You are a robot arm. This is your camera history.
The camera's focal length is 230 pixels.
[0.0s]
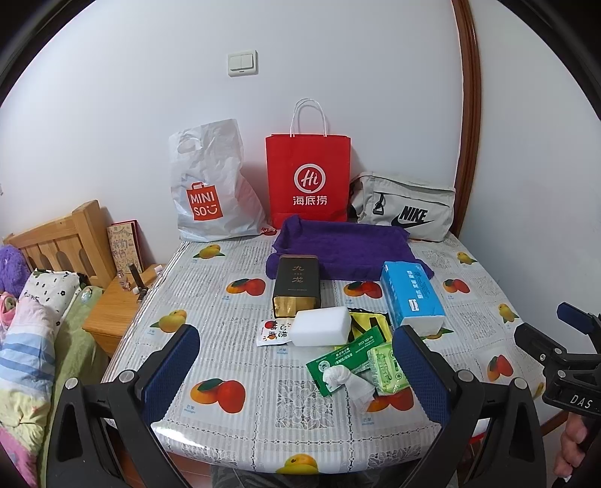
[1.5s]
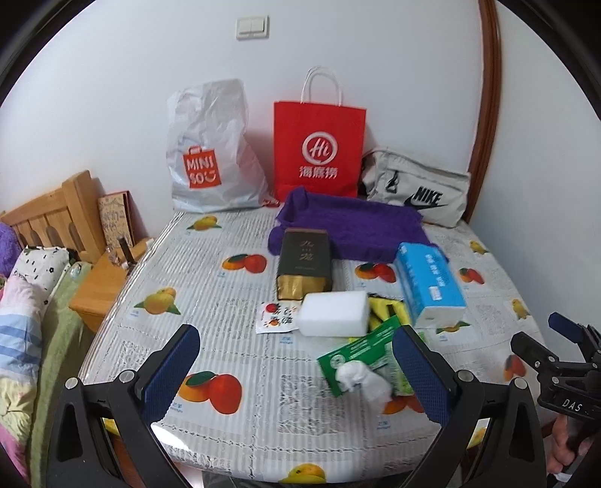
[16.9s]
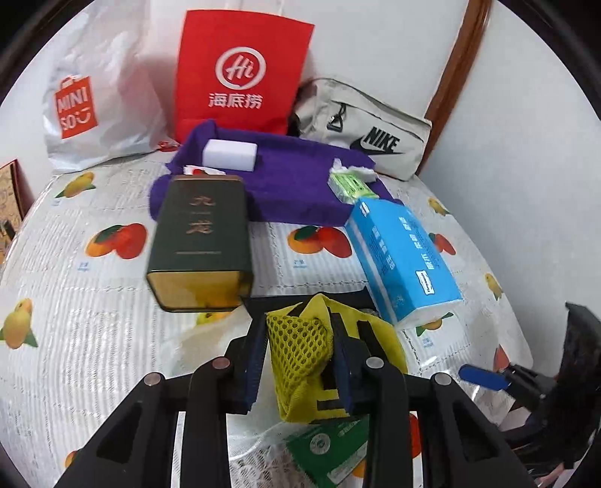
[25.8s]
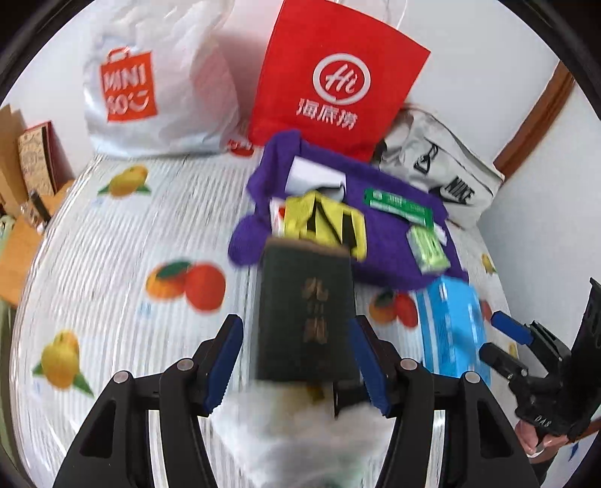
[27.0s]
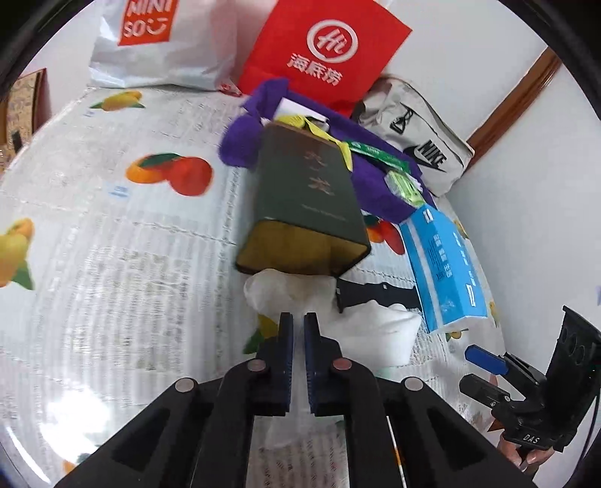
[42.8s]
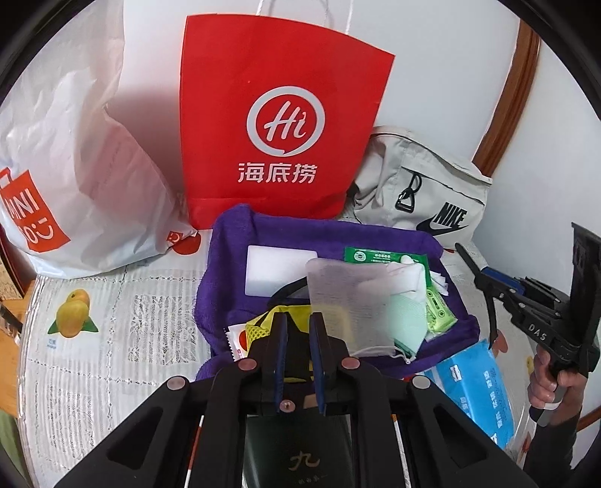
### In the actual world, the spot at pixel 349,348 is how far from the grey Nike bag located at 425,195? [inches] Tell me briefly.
They're about 10.5 inches apart.

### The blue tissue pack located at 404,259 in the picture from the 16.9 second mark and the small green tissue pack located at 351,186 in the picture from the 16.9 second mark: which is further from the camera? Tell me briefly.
Looks like the small green tissue pack.

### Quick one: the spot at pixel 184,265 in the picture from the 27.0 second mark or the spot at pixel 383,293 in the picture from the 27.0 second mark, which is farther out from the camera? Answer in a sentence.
It's the spot at pixel 383,293 in the picture from the 27.0 second mark.

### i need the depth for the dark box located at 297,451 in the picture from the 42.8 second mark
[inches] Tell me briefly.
That's 4.4 inches.

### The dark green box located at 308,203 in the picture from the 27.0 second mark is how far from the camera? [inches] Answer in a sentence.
The dark green box located at 308,203 in the picture from the 27.0 second mark sits about 5.2 inches away.

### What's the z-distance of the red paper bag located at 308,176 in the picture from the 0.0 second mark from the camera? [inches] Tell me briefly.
It's 23.5 inches away.

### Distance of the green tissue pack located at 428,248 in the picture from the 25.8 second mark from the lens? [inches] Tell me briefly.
Around 12.2 inches.

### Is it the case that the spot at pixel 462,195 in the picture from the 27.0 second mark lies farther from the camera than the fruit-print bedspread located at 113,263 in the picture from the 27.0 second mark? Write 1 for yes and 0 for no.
1

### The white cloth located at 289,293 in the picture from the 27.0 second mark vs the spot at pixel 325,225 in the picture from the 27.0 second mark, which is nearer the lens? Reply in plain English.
Going with the spot at pixel 325,225 in the picture from the 27.0 second mark.

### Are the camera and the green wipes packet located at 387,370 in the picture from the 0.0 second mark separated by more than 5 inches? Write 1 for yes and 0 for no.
1

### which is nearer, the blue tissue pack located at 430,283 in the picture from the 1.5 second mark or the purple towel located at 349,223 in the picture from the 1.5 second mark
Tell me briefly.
the blue tissue pack

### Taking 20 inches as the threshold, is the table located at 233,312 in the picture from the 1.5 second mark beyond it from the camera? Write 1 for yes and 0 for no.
0

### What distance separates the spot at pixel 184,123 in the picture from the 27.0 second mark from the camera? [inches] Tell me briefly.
About 8.3 inches from the camera.

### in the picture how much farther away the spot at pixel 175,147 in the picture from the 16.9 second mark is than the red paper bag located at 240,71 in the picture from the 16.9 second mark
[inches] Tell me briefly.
2.3 inches more distance.

